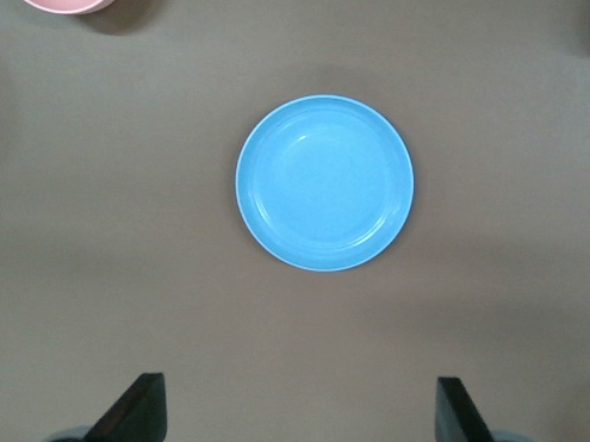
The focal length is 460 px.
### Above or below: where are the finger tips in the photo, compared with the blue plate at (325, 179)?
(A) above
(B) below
(B)

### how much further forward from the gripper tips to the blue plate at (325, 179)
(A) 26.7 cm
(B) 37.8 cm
(B)

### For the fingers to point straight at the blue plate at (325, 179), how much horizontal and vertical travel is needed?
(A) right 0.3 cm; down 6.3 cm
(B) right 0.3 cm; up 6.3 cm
(B)

